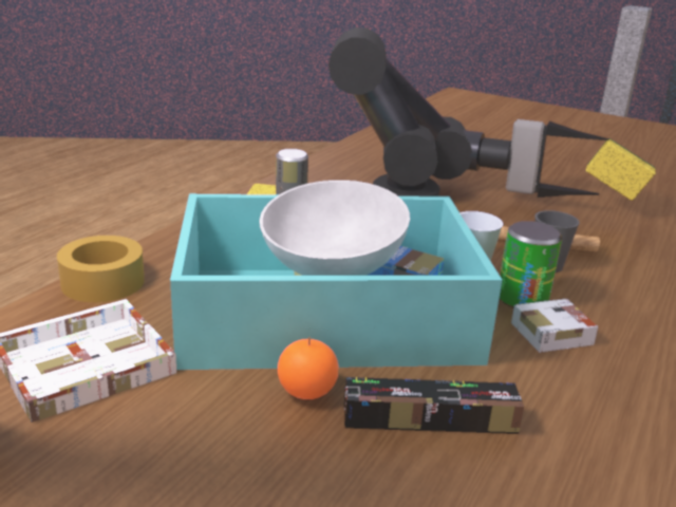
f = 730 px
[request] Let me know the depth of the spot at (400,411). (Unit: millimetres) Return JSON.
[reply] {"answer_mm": 768}
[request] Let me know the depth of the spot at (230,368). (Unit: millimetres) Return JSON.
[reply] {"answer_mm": 864}
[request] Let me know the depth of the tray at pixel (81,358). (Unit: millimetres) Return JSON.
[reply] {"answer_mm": 862}
